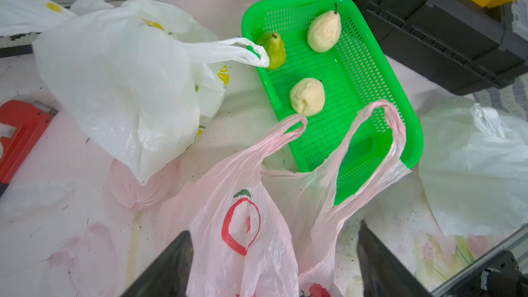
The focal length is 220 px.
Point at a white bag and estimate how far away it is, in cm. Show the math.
Location: (485, 173)
Edges: (484, 107), (486, 235)
Size in the image = √((486 − 484)² + (235 − 107)²) = 128 px
Real size ≈ 24.4 cm
Distance = focal length × real size ÷ size in the image = 220 × 24.4 ÷ 128 = 41.9 cm
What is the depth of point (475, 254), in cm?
49.3
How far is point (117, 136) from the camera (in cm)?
29.3
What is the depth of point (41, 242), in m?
0.315
